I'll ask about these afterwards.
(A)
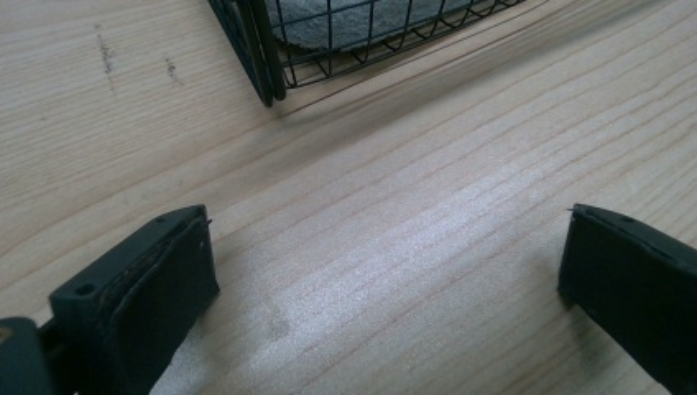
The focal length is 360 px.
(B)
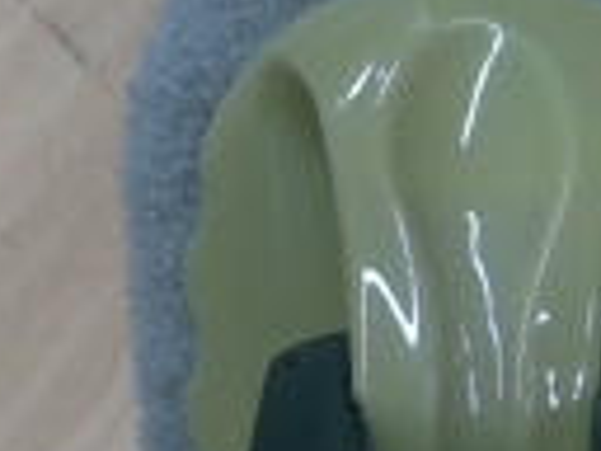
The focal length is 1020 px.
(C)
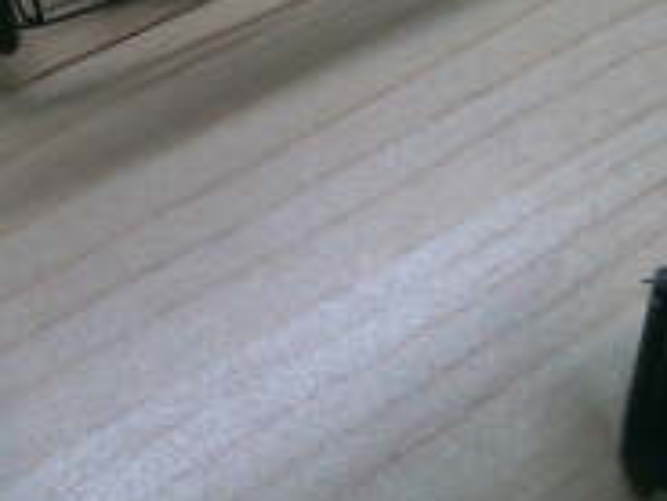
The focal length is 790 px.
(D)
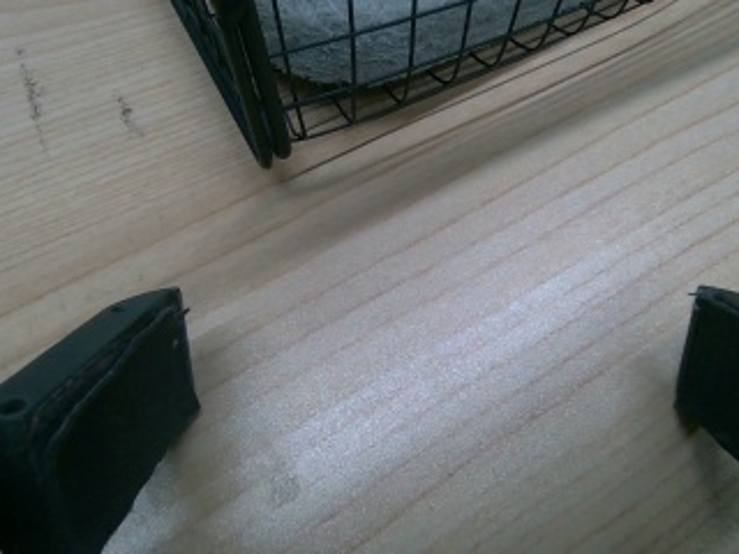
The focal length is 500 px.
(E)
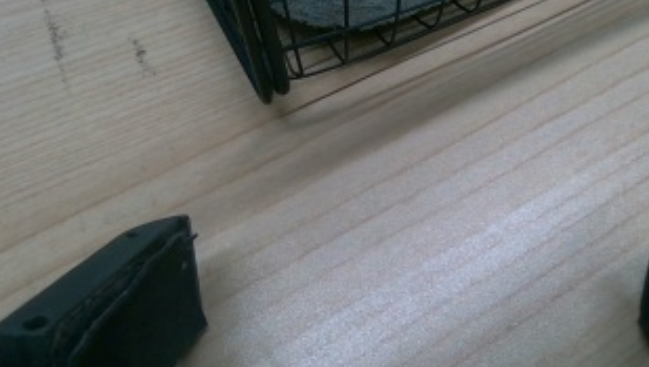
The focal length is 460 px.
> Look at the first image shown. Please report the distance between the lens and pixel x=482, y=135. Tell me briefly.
It's 11.9cm away.
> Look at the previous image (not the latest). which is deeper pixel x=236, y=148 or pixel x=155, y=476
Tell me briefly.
Pixel x=236, y=148 is more distant.
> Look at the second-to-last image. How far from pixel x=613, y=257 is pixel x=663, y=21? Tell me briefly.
About 8.4cm, straight-line.
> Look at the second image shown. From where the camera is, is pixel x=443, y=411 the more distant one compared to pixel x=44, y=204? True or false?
false
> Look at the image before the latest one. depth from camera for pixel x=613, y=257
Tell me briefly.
Roughly 11.0cm.
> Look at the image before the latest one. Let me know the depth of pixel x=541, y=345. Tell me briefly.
About 10.2cm from the camera.
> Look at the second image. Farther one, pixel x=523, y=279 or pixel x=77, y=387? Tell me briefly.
Probably pixel x=77, y=387.
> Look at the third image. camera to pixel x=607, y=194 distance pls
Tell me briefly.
Somewhere near 12.5cm.
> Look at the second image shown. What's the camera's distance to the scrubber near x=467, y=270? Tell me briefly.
Approximately 8.9cm.
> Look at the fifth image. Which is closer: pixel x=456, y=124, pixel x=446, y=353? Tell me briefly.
Pixel x=446, y=353 is in front.
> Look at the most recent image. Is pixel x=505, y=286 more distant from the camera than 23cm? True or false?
false
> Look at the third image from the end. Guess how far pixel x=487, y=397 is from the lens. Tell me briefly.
Pixel x=487, y=397 sits about 10.7cm away.
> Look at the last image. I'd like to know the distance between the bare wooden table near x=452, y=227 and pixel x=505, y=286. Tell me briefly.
About 1.8cm.
